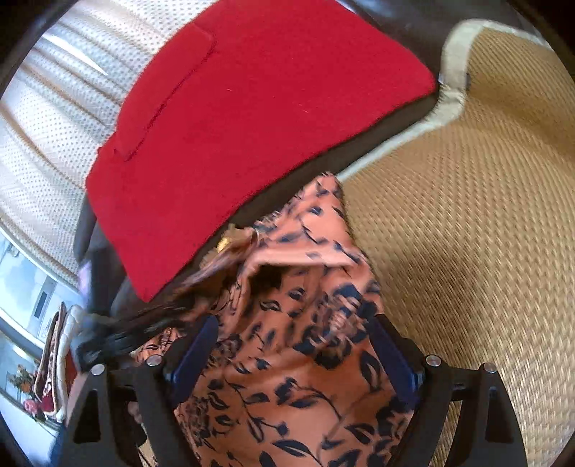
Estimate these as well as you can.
camera-nearest of point (311, 309) and point (375, 93): point (311, 309)
point (338, 210) depth value: 23.1 cm
farther one between point (348, 338) and point (359, 233): point (359, 233)
dist point (365, 304) to point (375, 93): 34.7 cm
point (343, 137) distance from lens: 33.2 cm
point (365, 304) distance to camera: 15.6 cm
